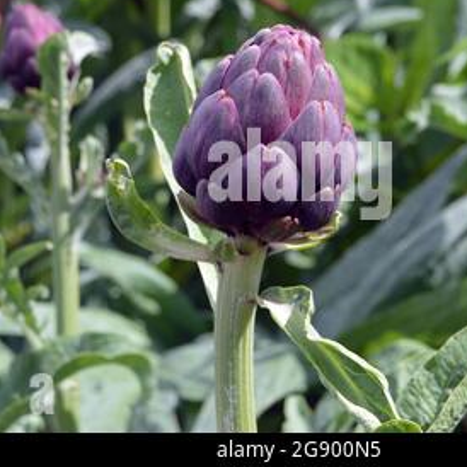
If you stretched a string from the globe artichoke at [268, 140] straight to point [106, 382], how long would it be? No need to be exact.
0.6 m
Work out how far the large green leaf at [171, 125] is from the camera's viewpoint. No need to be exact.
1.2 m
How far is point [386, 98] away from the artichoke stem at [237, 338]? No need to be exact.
0.9 m
